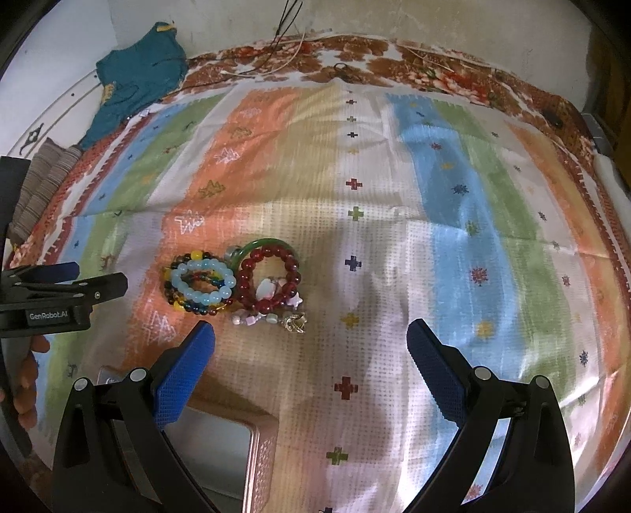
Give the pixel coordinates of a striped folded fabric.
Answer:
[43, 185]

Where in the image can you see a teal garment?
(133, 79)

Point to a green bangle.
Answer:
[252,246]

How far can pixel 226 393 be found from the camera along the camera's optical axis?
0.587ft

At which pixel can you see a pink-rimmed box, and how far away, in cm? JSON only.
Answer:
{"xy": [236, 446], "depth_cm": 10.7}

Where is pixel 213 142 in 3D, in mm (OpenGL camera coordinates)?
(-172, 197, -353)

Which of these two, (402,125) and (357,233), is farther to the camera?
(402,125)

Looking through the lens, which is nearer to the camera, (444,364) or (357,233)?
(444,364)

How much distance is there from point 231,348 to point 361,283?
0.440ft

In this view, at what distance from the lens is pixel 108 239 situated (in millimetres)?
259

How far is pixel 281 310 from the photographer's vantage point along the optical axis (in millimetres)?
214

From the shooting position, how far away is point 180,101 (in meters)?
0.497

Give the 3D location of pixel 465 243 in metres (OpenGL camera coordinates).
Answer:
(0.169, 0.017, -0.234)

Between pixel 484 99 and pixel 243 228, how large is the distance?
2.405ft

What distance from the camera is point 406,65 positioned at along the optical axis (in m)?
0.502

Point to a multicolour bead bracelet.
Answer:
(177, 276)

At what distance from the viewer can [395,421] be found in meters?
0.150

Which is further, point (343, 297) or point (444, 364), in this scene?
point (343, 297)

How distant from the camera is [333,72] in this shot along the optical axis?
50.2 centimetres

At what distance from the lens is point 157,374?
0.219 feet

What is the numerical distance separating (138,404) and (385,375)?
175mm

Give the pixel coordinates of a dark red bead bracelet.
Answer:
(270, 276)

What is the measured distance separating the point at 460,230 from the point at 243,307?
24.8 cm
